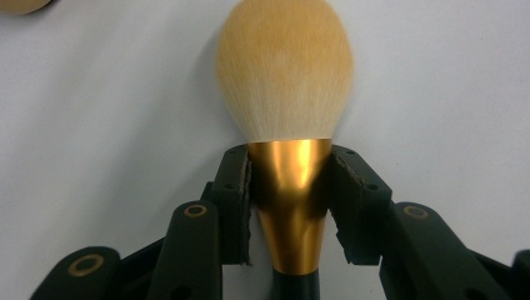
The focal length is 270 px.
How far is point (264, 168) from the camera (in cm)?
8.0
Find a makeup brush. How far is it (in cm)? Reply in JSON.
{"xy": [285, 60], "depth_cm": 6.7}
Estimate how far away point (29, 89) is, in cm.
11.2
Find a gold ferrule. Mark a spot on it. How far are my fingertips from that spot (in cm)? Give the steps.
Where the fingertips would meet: pixel (288, 168), depth ≈ 11.4 cm
Gold ferrule: pixel (289, 184), depth ≈ 7.8 cm
Ahead = object depth - fingertip depth = 7.8 - 11.4 = -3.6 cm
Right of the fingertips ≈ -0.3 cm
Down from the fingertips ≈ 0.2 cm
Total distance = √(ahead² + right² + down²) = √((-3.6)² + (-0.3)² + 0.2²) = 3.6 cm
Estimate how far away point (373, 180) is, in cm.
7.1
